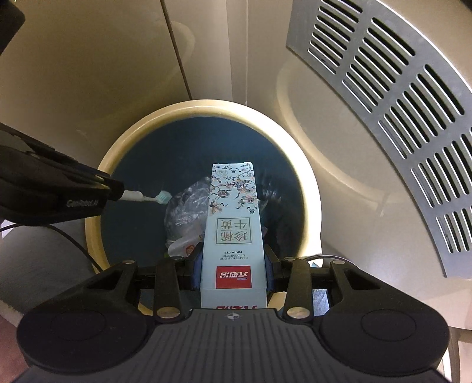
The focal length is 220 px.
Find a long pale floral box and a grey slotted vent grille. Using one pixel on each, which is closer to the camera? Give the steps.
Long pale floral box: at (232, 224), depth ≈ 14.2 cm
Grey slotted vent grille: at (392, 117), depth ≈ 10.5 cm
Comparison: 10.5 < 14.2
Answer: grey slotted vent grille
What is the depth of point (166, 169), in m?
0.35
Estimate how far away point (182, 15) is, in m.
0.17
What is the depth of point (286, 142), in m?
0.22
